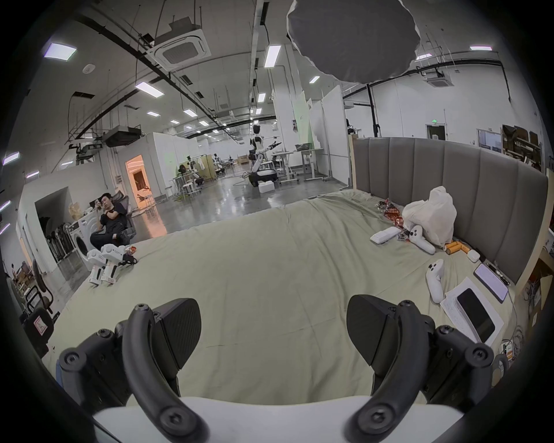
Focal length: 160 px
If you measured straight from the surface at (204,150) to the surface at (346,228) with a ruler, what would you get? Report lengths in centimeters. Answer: 711 cm
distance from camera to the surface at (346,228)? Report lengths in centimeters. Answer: Looks like 63 cm.
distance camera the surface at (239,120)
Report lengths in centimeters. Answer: 623 cm or so.
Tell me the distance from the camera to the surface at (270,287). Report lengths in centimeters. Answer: The camera is 43 cm from the surface at (270,287).
